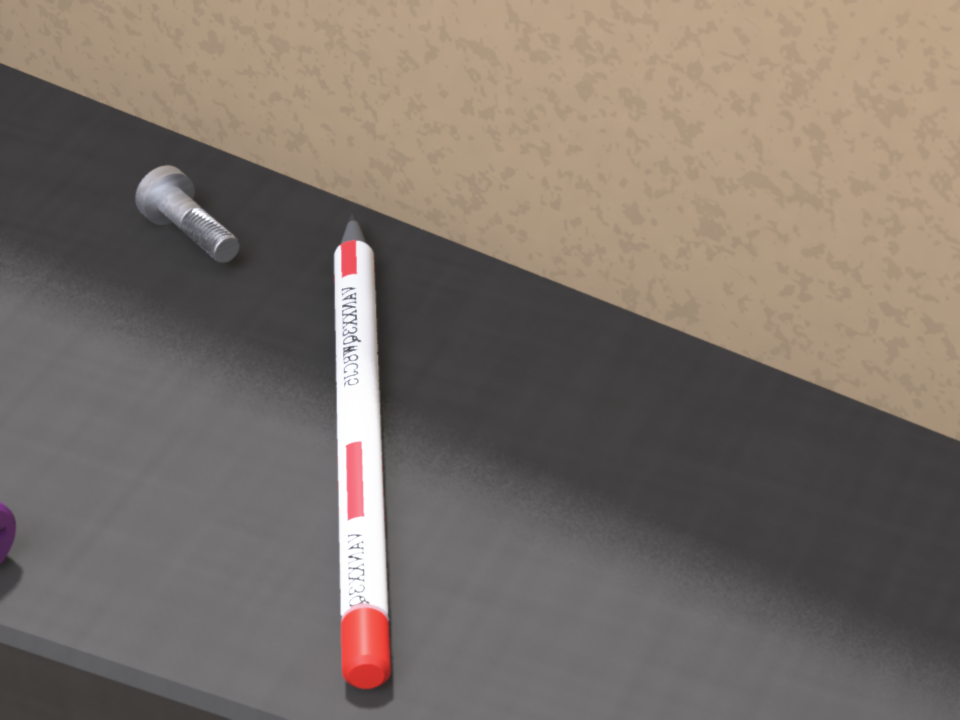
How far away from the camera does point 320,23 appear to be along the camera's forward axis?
0.47 m

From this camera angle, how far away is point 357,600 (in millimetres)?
395

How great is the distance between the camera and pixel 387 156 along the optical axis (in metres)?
0.48

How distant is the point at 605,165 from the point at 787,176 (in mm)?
38

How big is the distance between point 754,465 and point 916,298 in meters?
0.04

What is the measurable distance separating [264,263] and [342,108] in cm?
3.4

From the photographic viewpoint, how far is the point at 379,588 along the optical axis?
39.8 cm

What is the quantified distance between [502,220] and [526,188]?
0.036 ft

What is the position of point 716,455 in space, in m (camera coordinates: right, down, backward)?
(0.042, 0.017, -0.433)

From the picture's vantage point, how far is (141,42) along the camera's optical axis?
1.657 feet

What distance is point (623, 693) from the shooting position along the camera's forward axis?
389 millimetres

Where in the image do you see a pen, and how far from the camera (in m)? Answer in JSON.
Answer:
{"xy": [360, 467], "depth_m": 0.420}

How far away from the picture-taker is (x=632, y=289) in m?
0.46

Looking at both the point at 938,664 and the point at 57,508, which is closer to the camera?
the point at 938,664

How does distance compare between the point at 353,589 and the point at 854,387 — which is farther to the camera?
the point at 854,387

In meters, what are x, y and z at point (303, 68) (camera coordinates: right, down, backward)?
(-0.034, -0.057, -0.481)

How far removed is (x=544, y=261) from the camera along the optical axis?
0.47 m

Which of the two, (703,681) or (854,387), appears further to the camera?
(854,387)
